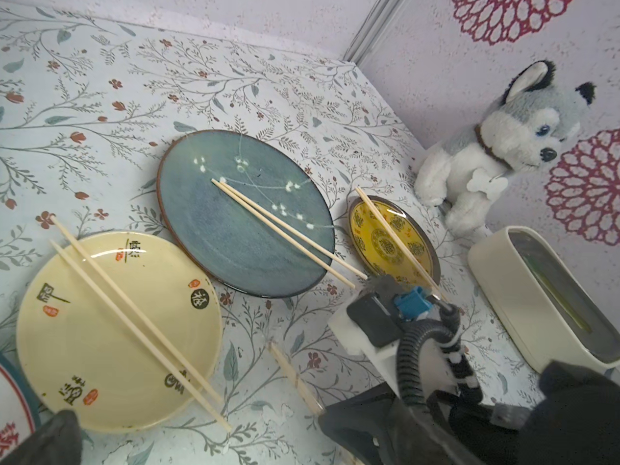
Seen from the camera, of the blue plate at (235, 238) and the point at (182, 35) the further one is the point at (182, 35).
From the viewpoint of this photo, the cream plate at (83, 345) is 21.0 cm away.
Between the yellow plate at (380, 247) and the point at (353, 74), the one lying at greater depth is the point at (353, 74).
Seen from the camera, the point at (341, 19) lies at a depth of 75.4 cm.
The blue plate at (235, 238) lies at a distance from the cream plate at (83, 345) of about 16.3 cm.
